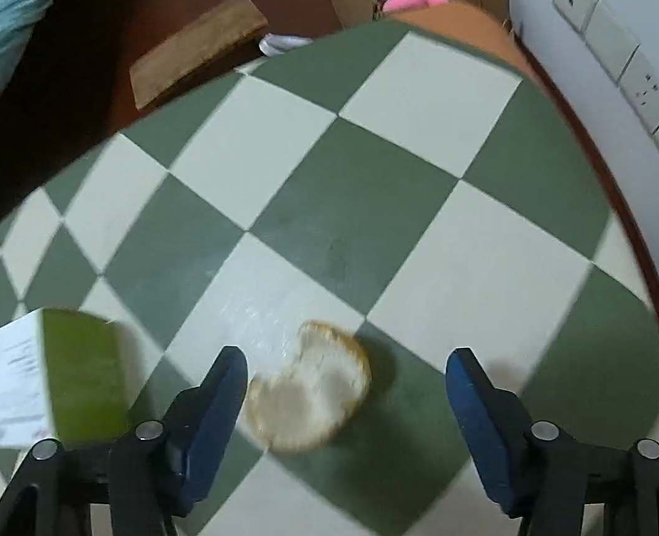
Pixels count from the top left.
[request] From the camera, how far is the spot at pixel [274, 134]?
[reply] about 20.6 cm
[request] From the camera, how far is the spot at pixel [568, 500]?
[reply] about 4.8 cm
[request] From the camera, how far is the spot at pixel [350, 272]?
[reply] about 17.7 cm
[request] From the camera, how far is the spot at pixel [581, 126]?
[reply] about 51.0 cm
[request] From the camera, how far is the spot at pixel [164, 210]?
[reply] about 21.4 cm
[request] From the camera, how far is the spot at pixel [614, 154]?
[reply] about 45.6 cm
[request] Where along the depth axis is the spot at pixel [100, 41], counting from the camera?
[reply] about 107.0 cm
